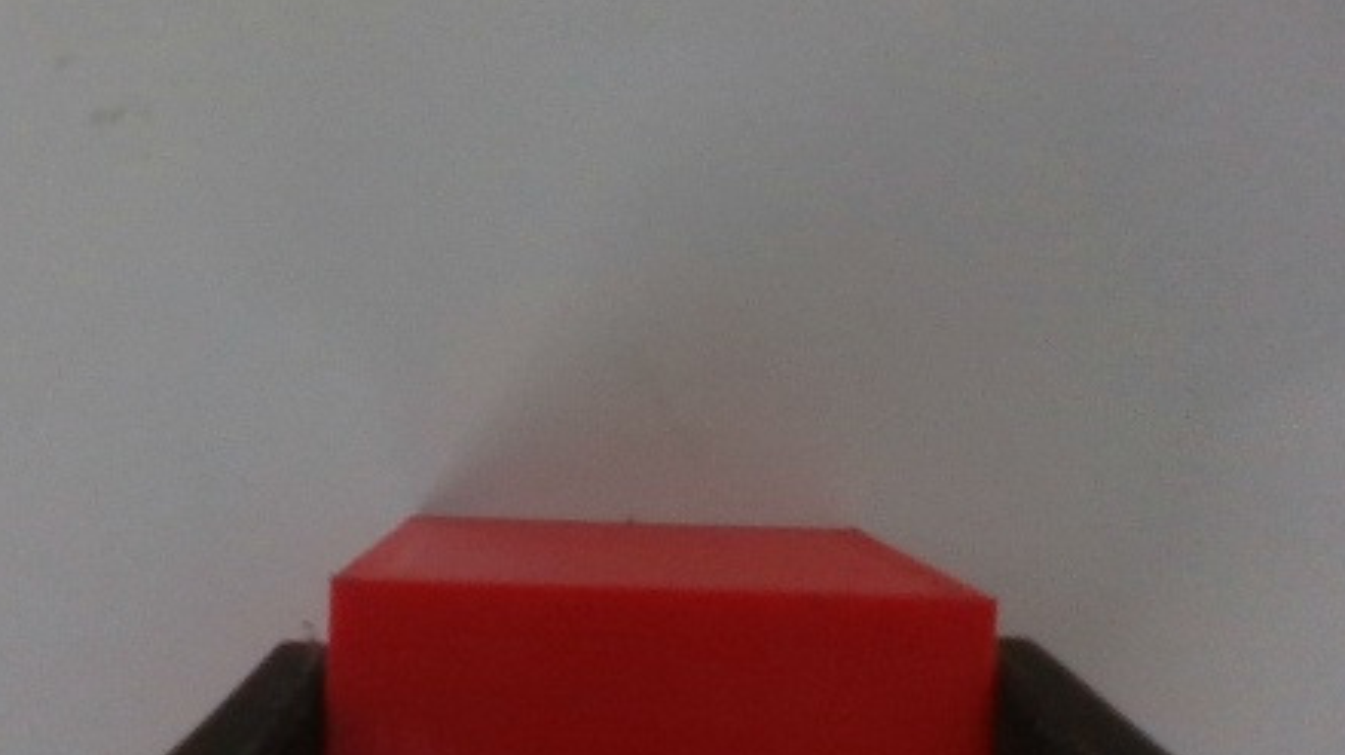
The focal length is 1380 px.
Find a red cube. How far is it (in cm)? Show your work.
Position in the image: (661, 716)
Opposite edges: (329, 729), (989, 747)
Apparent size = sqrt((989 - 329)^2 + (747 - 729)^2) = 660 px
Physical size ≈ 4.9 cm
Distance = focal length * physical size / apparent size = 1380 * 4.9 / 660 = 10.2 cm
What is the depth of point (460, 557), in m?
0.117
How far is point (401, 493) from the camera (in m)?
0.153
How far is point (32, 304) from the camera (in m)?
0.154
